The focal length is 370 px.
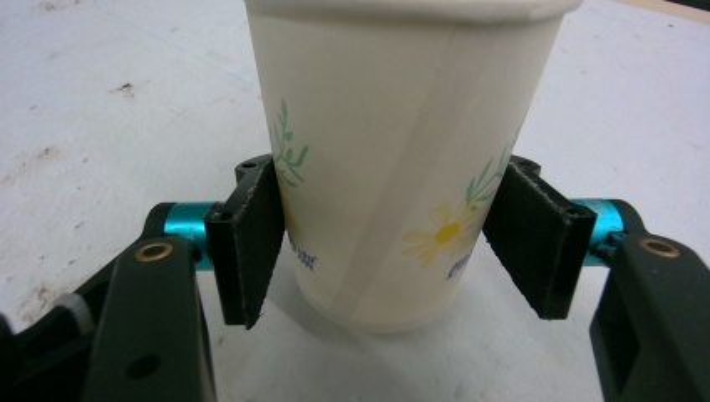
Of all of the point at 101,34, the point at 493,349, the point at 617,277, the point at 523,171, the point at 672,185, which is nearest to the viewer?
the point at 617,277

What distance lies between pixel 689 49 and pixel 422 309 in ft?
0.79

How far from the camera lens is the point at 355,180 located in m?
0.07

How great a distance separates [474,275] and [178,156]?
134 mm

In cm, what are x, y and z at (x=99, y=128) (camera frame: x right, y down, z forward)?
(-12.2, -3.5, 17.3)

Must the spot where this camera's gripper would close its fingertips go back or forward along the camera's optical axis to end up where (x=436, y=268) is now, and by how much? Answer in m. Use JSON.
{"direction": "back", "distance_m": 0.027}

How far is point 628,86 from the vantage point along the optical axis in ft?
0.63

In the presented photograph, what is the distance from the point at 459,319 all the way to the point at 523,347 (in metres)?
0.02

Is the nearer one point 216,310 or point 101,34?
point 216,310

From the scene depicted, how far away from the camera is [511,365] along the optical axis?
0.364 feet

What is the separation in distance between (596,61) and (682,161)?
77 millimetres

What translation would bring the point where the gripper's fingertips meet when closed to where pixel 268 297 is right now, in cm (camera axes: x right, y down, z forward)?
(-3.8, 2.6, 1.1)

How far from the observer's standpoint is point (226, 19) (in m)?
0.23

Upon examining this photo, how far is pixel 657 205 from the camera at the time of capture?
0.15m

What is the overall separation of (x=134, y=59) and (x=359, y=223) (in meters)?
0.20

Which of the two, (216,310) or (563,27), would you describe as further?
(563,27)

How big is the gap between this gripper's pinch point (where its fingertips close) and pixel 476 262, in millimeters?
43

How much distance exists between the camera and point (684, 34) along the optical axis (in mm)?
220

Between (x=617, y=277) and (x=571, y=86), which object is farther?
(x=571, y=86)

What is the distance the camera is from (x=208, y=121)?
0.17 m

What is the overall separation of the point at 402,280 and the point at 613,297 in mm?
42

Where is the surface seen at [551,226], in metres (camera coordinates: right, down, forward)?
(0.041, 0.006, 0.075)

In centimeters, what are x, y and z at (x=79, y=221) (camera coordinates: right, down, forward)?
(-10.8, 0.8, 14.1)

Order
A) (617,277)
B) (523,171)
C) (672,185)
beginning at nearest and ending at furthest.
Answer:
(617,277)
(523,171)
(672,185)

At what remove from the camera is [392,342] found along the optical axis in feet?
0.38

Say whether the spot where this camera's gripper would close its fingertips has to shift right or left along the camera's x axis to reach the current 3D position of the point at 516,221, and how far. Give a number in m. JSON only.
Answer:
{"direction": "right", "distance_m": 0.030}

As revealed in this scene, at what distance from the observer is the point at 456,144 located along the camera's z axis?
6.4cm
